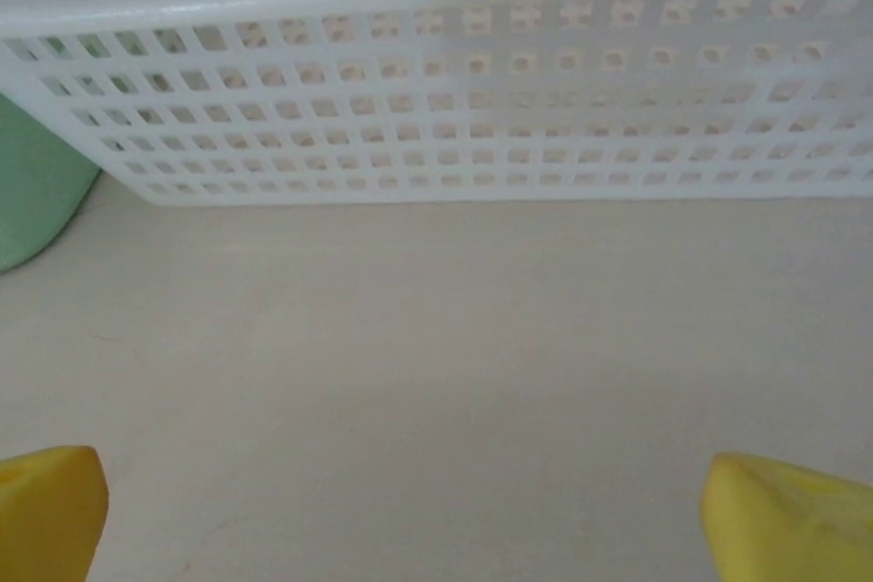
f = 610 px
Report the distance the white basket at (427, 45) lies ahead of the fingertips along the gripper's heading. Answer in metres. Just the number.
0.07

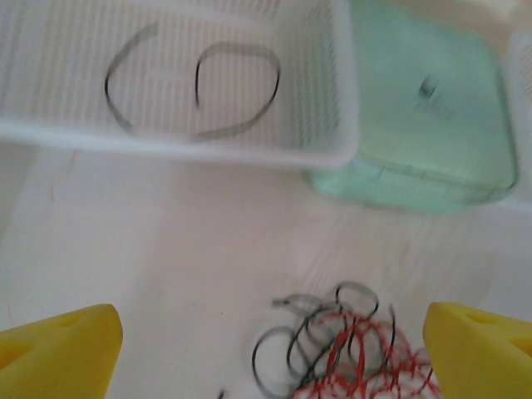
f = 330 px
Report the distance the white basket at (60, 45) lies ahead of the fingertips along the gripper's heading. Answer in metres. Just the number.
0.30

